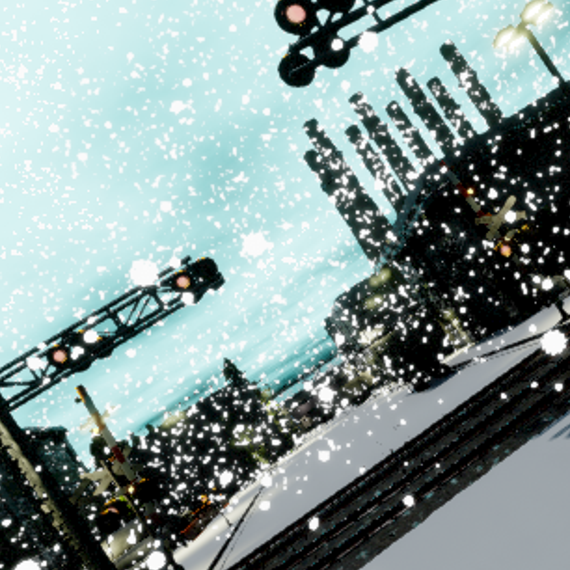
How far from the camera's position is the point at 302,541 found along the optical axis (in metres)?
14.8

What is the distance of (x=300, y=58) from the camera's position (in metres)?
12.3

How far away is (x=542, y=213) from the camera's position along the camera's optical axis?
35.2m

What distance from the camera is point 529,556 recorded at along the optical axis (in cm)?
591

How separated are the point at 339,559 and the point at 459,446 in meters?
4.04

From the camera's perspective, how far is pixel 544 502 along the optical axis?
7.02m

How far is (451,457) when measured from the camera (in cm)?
1277

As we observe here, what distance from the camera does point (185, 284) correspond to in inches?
762

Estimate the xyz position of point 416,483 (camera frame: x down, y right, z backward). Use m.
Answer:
(4.47, 2.97, -12.65)

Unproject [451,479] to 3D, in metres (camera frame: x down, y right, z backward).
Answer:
(3.80, 3.27, -10.86)

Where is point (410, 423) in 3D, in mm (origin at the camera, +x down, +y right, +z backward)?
(6001, 5484, -24580)

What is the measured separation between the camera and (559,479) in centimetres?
741

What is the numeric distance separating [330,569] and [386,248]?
4021 centimetres

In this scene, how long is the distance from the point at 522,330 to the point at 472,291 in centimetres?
1269

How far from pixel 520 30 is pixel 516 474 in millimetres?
18467

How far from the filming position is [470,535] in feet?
25.3

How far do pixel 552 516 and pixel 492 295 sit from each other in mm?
33153
